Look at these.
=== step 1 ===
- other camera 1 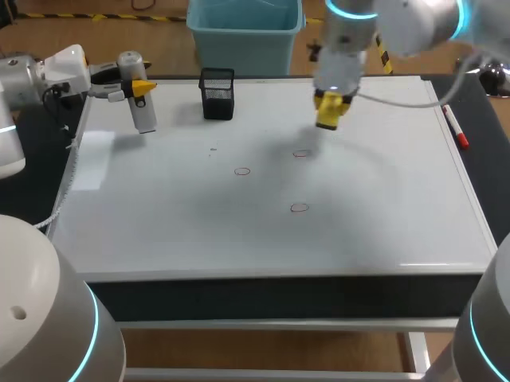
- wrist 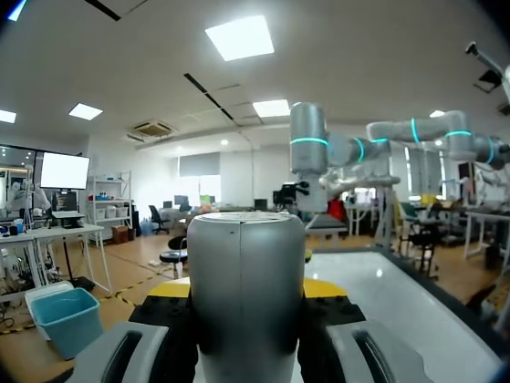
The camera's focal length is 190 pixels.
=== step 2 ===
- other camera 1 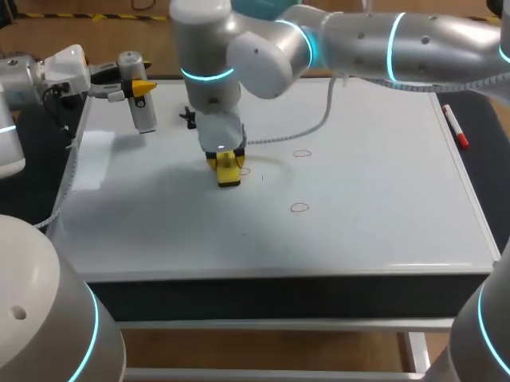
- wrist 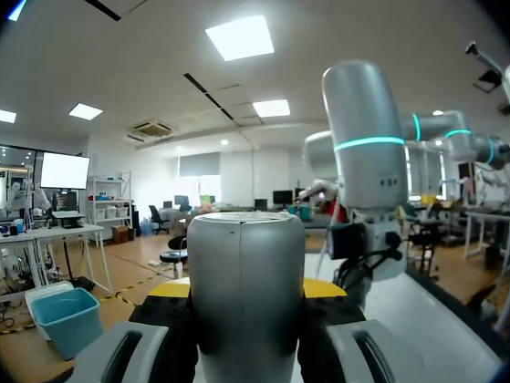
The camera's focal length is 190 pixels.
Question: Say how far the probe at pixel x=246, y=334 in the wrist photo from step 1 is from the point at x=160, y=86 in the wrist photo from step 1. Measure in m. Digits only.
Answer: 3.01

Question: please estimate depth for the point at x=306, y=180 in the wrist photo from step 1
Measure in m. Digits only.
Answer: 0.44

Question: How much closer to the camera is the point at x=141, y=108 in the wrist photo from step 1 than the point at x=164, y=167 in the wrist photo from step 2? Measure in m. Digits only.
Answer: 2.63

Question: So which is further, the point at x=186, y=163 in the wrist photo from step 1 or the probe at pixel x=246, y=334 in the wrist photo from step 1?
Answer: point at x=186, y=163 in the wrist photo from step 1

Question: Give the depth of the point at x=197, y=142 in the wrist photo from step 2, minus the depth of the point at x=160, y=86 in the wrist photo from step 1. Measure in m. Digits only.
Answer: 2.45

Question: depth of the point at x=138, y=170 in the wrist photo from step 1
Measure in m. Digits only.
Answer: 4.58

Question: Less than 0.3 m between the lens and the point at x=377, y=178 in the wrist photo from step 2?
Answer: Yes

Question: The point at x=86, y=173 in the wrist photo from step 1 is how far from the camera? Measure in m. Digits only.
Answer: 1.52

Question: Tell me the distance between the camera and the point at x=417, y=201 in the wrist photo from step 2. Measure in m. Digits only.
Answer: 3.50

